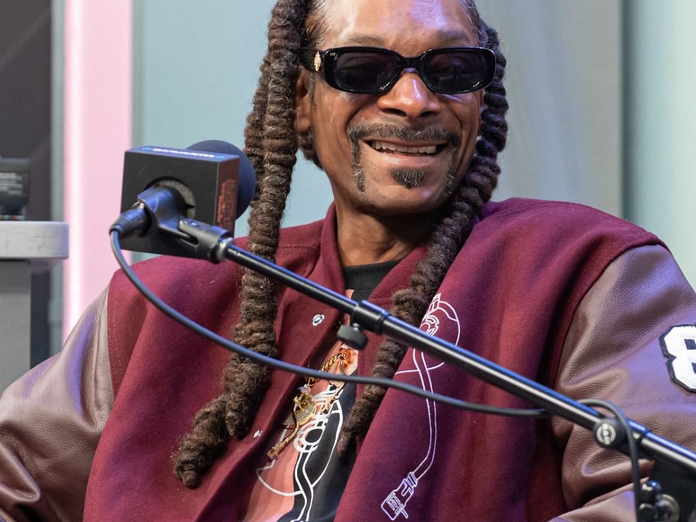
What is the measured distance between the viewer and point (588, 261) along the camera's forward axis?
331 cm

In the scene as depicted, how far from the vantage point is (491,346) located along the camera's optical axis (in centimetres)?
332

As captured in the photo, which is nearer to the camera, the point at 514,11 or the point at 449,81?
the point at 449,81

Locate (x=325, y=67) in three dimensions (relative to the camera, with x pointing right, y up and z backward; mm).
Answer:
(-32, 271, -3699)

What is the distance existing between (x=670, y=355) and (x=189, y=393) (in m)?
0.83

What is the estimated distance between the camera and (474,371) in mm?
2287

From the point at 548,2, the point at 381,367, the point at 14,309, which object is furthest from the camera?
the point at 548,2

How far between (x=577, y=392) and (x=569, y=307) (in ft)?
0.53

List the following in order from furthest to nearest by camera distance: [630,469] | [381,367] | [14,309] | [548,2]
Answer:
[548,2], [14,309], [381,367], [630,469]

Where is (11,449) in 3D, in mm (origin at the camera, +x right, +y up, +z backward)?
(-476, -267, -3718)

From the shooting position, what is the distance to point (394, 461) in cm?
311

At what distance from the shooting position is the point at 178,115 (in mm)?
5591

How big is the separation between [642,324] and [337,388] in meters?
0.51

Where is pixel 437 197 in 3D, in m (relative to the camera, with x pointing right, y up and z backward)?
(0.13, 0.09, -3.69)

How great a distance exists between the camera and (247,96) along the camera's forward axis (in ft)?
18.3

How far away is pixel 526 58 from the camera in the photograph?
6555mm

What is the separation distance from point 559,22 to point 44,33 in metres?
2.11

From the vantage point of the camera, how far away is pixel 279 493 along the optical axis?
3435mm

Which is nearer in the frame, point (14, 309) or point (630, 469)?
point (630, 469)

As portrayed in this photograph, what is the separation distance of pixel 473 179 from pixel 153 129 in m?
1.94

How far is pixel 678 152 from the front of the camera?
6180 mm

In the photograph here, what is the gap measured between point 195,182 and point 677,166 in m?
3.77

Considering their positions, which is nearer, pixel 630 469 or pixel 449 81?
pixel 630 469
